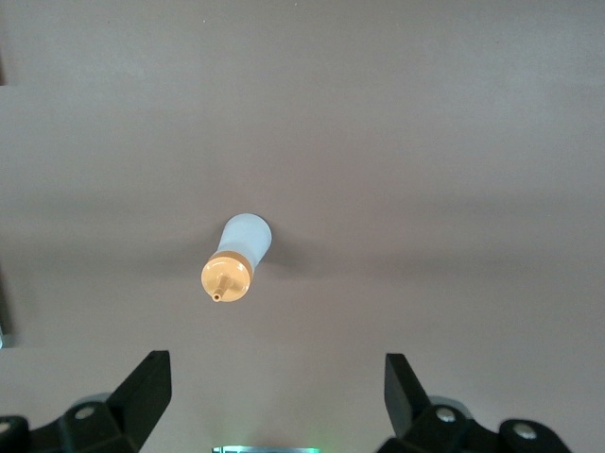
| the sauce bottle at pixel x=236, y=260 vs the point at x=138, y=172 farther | the point at x=138, y=172 |
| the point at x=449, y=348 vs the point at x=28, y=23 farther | the point at x=449, y=348 |
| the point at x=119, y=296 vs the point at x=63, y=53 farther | the point at x=119, y=296 |
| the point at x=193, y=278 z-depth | 56.0 centimeters |
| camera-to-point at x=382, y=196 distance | 51.8 centimeters |
